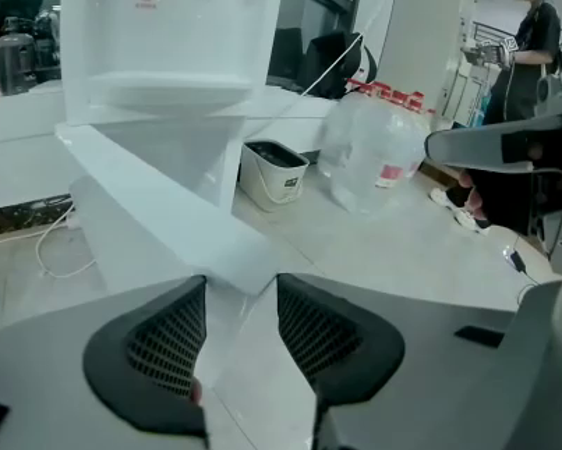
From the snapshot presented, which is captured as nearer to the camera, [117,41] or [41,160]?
[117,41]

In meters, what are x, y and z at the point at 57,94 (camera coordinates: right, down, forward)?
(-0.496, -0.270, 0.250)

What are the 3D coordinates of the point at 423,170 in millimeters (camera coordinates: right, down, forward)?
(1194, -390, 1622)

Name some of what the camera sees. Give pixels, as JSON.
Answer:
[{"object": "person", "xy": [529, 29]}, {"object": "door", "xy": [154, 202]}]

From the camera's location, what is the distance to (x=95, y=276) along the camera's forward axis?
388 millimetres

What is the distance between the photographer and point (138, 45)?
0.153m

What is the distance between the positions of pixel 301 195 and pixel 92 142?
0.789 metres

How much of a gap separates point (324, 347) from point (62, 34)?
320 mm

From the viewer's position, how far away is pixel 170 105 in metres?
0.209

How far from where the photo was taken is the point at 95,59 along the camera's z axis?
0.125 meters

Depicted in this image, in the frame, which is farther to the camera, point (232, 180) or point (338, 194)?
point (338, 194)

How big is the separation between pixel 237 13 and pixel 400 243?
90.6cm

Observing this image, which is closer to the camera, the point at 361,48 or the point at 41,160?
the point at 41,160

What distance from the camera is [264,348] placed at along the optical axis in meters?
0.435

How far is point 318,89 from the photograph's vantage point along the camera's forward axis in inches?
37.62

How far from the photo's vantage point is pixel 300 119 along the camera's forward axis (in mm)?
862

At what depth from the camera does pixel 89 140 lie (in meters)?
0.141

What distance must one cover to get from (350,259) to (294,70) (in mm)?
1152
